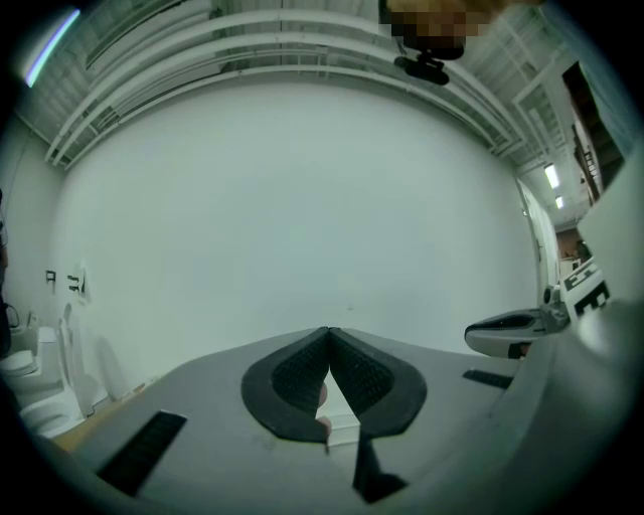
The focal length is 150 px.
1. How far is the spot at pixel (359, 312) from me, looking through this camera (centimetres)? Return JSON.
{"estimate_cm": 52.7}
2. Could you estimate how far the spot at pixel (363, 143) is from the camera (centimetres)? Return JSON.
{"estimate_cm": 68.8}
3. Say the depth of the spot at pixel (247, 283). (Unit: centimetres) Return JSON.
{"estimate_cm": 49.0}
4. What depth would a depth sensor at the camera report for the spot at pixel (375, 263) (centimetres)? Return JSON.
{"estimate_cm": 56.9}
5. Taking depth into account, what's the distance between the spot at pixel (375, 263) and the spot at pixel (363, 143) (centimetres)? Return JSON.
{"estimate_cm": 64.4}
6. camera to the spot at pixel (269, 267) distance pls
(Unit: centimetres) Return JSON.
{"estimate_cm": 51.1}
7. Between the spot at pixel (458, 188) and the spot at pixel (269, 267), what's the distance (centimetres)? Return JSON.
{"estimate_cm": 120.9}
